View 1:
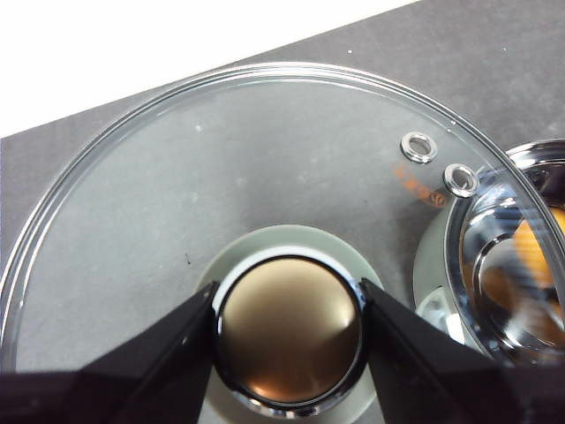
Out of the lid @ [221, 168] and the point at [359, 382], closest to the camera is the point at [359, 382].
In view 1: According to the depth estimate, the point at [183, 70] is 603 millimetres from the camera.
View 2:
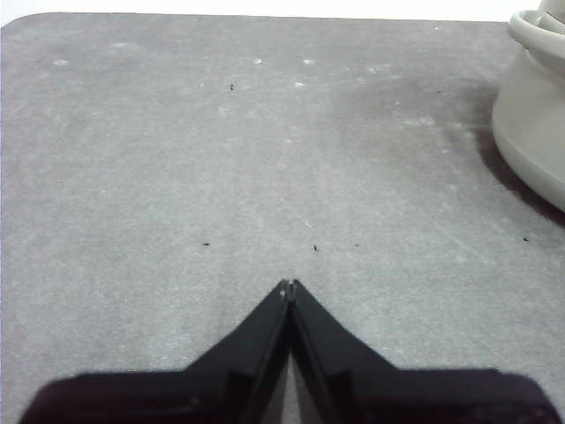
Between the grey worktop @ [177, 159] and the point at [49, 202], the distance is 99 millimetres.
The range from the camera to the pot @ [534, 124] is 284 millimetres.
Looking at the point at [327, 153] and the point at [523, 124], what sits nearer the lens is the point at [523, 124].
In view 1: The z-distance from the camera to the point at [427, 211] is 507 millimetres.
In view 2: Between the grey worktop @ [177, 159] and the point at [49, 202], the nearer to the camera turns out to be the point at [49, 202].
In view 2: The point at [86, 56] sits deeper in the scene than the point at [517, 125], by 197 millimetres.
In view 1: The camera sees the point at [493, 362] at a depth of 80 millimetres.
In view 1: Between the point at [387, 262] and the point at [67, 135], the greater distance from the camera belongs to the point at [67, 135].
